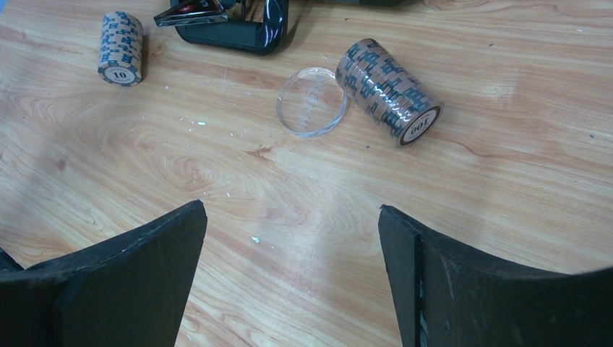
Estimate how far the spot at pixel (x=563, y=152) lies from the spot at pixel (x=603, y=133) in the physical scene. In cm, please. Say it as you would aloud. Answer: two centimetres
is the camera less than 40 centimetres away from the spot at pixel (x=538, y=67)
Return a boolean. Answer: true
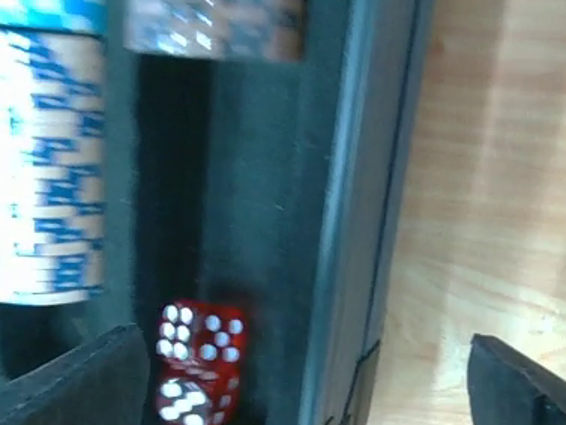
Estimate how far the spot at pixel (x=524, y=206) lies from the spot at pixel (x=359, y=209) in the physical scene. In cm, please. Say it as you would aloud. Answer: six centimetres
is the camera less than 27 centimetres away from the spot at pixel (x=359, y=209)
Return a boolean. Answer: true
